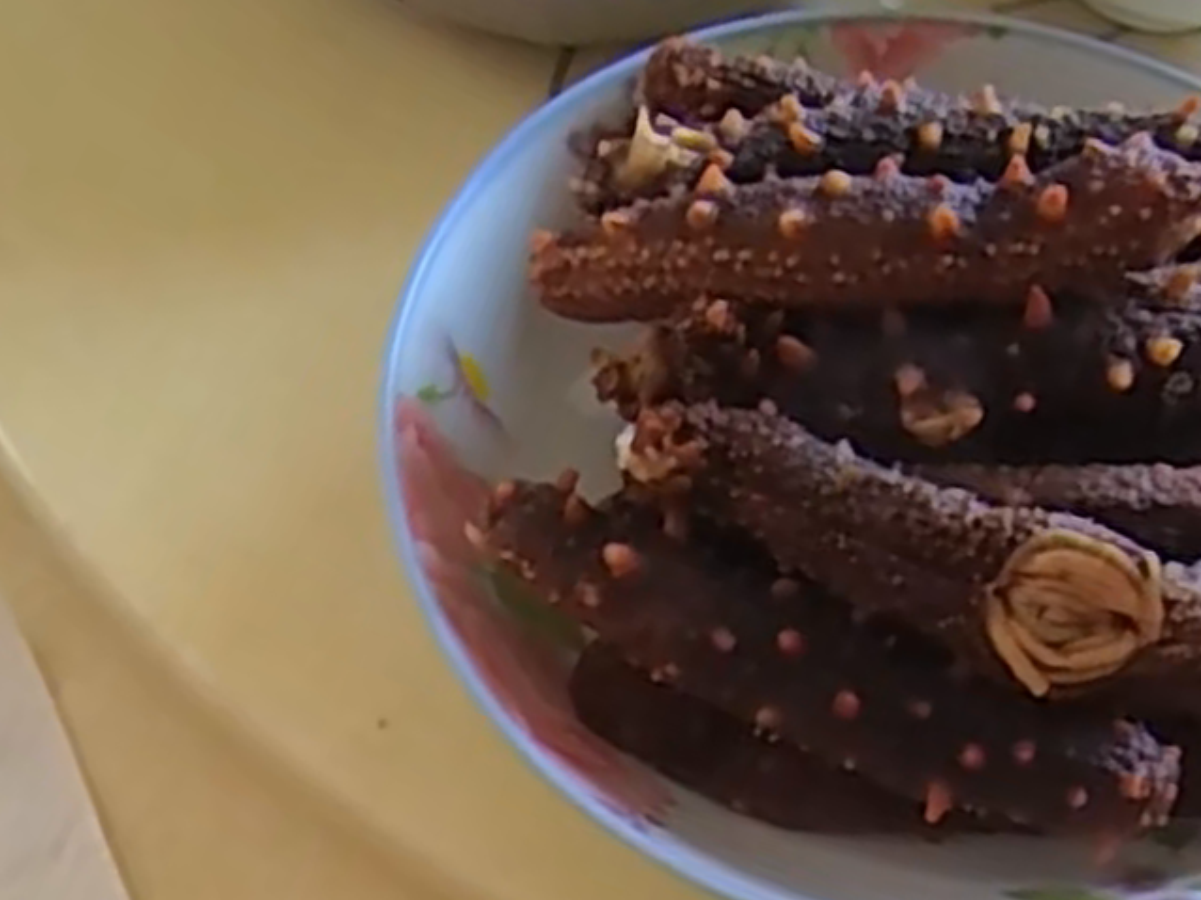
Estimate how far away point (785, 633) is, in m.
0.202
